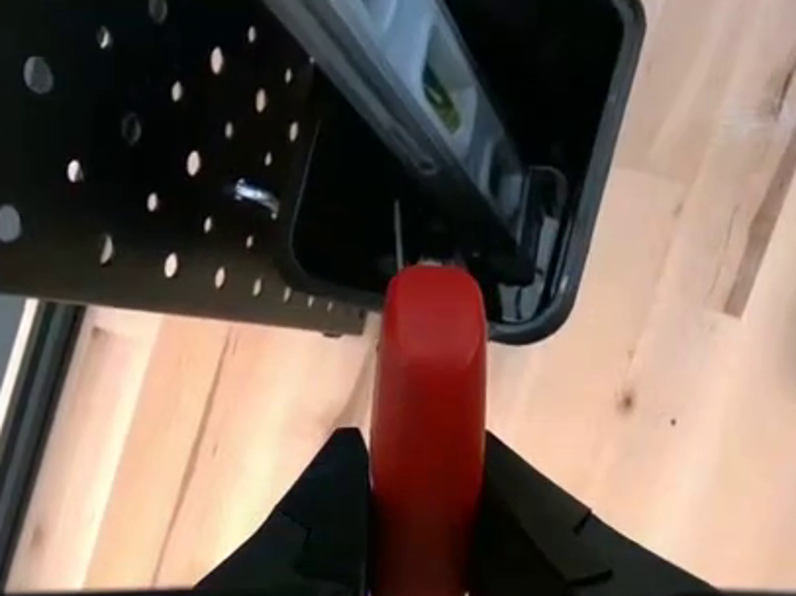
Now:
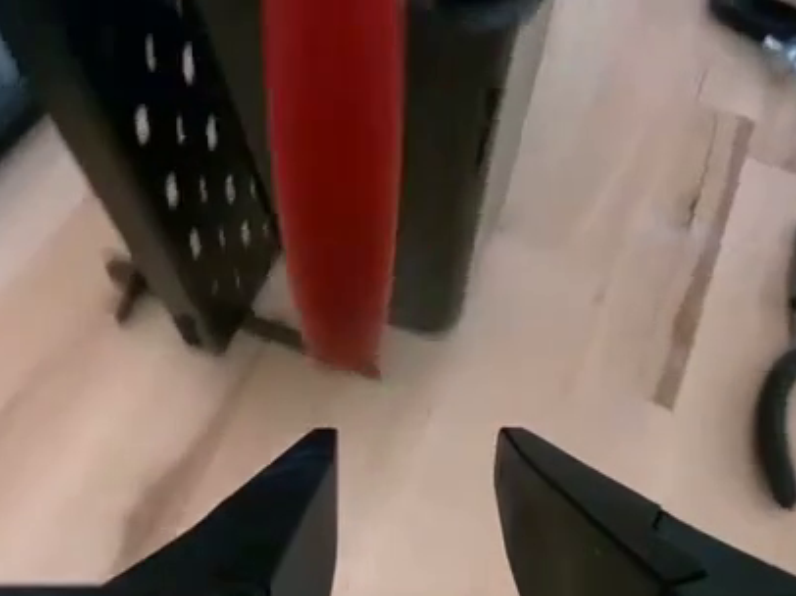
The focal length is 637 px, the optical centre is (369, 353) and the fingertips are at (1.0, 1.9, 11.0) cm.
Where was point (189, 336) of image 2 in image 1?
[326, 333]
